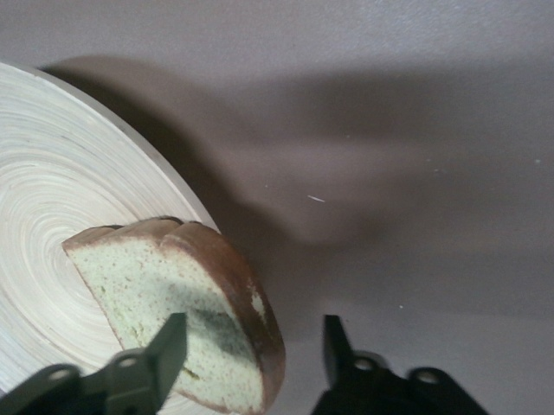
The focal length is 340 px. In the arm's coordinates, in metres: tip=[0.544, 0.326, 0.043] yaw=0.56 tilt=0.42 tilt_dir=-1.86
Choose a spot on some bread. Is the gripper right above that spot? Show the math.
Bread: at (147, 270)
Going straight down, the gripper lands at: (257, 330)
Gap right in the picture ≈ -0.057 m
Gap up in the picture ≈ 0.026 m
Picture right, in the arm's axes = (cos(yaw), sin(yaw)) = (cos(0.56), sin(0.56)) = (0.847, 0.531)
Picture up, in the arm's axes = (-sin(yaw), cos(yaw)) = (-0.531, 0.847)
Move = gap right · picture right + gap up · picture up = -0.057 · (0.847, 0.531) + 0.026 · (-0.531, 0.847) = (-0.062, -0.008) m
New position = tip + move = (0.544, 0.326) + (-0.062, -0.008) = (0.482, 0.318) m
Length of the move = √((-0.062)² + (-0.008)²) = 0.063 m
Lined up (within 0.02 m)? 0.063 ≥ 0.02, so no
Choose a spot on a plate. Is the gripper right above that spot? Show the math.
Plate: at (80, 170)
Going straight down, the gripper lands at: (257, 330)
Gap right in the picture ≈ -0.120 m
Gap up in the picture ≈ 0.065 m
Picture right, in the arm's axes = (cos(yaw), sin(yaw)) = (cos(0.56), sin(0.56)) = (0.847, 0.531)
Picture up, in the arm's axes = (-sin(yaw), cos(yaw)) = (-0.531, 0.847)
Move = gap right · picture right + gap up · picture up = -0.120 · (0.847, 0.531) + 0.065 · (-0.531, 0.847) = (-0.136, -0.009) m
New position = tip + move = (0.544, 0.326) + (-0.136, -0.009) = (0.408, 0.317) m
Length of the move = √((-0.136)² + (-0.009)²) = 0.136 m
Lined up (within 0.02 m)? 0.136 ≥ 0.02, so no
